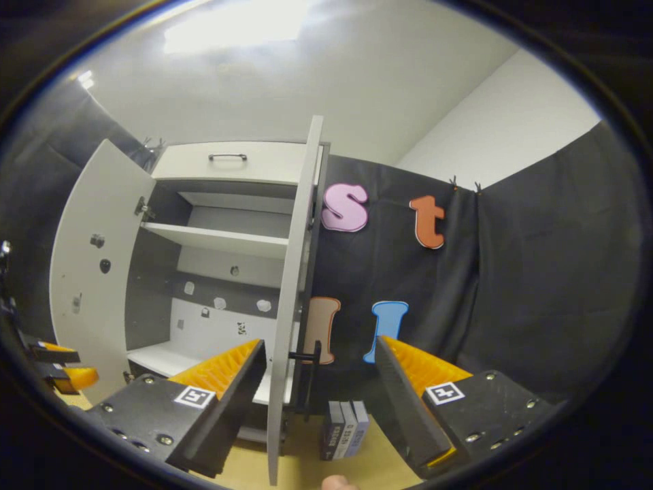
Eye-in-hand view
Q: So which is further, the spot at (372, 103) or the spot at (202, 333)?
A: the spot at (372, 103)
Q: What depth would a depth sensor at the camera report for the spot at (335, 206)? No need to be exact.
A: 0.83 metres
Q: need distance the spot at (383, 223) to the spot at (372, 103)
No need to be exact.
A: 1.31 metres
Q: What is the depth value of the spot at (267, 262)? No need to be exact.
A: 0.78 metres
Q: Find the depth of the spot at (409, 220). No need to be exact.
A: 0.85 metres
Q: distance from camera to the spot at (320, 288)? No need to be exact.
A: 0.77 metres
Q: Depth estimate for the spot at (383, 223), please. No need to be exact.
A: 0.84 metres
